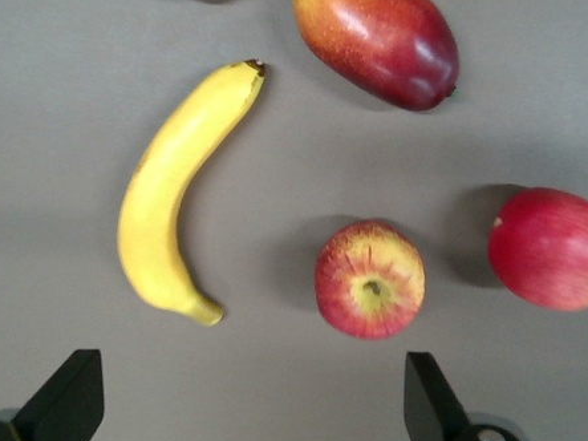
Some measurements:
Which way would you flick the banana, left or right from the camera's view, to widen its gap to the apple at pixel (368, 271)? left
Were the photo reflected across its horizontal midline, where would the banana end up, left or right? left
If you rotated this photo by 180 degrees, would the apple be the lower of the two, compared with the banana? no
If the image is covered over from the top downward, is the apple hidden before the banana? no
